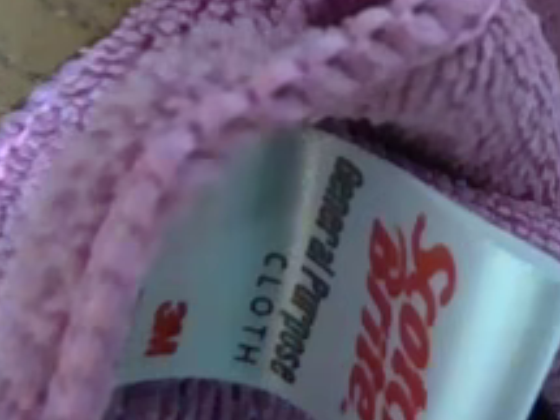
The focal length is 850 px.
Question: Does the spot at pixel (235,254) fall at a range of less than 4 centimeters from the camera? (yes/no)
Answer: No

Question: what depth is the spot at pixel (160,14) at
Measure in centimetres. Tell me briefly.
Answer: Estimated at 7.0 centimeters.

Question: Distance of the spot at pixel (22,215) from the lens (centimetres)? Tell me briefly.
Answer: Looks like 6.9 centimeters.

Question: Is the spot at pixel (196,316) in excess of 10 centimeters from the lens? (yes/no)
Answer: No

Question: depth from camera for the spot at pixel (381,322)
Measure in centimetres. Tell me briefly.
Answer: 6.6 centimeters or so.

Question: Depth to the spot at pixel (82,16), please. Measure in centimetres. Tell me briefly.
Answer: Approximately 7.5 centimeters.

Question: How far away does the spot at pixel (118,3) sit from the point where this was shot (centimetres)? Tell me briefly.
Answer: 7.5 centimeters.

